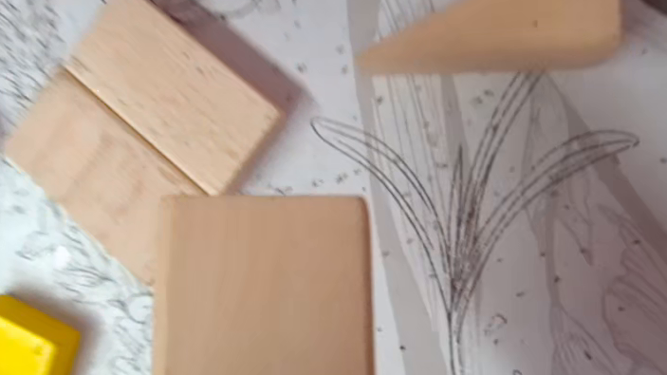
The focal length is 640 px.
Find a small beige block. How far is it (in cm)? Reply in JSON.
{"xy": [92, 162], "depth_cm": 18.2}
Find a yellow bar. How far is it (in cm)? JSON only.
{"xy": [16, 352], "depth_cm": 18.1}
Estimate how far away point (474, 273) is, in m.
0.174
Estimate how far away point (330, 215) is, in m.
0.091
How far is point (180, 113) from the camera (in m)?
0.178
